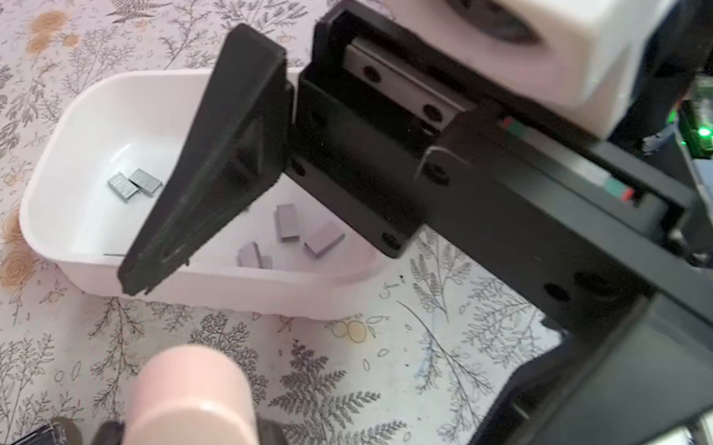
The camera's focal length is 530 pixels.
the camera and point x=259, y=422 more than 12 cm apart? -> no
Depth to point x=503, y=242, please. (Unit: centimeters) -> 15.5 cm
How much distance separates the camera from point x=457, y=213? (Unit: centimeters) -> 15.8 cm
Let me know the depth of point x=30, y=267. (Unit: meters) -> 0.352 m
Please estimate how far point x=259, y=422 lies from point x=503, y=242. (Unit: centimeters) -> 8.5 cm
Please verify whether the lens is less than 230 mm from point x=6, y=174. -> no
